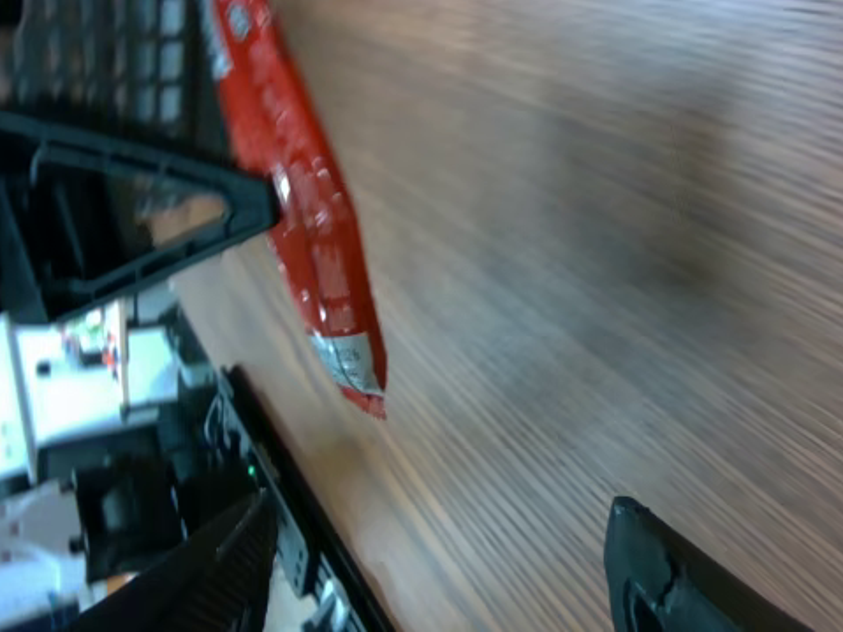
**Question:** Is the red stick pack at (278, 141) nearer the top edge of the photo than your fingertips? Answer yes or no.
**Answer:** yes

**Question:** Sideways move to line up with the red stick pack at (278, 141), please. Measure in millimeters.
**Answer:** left by 47 millimeters

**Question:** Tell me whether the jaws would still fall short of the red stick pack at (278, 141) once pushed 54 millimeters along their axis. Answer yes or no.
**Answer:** yes

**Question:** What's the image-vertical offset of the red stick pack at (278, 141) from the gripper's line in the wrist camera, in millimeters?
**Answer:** up by 48 millimeters

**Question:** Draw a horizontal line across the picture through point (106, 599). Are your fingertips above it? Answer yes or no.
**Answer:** yes

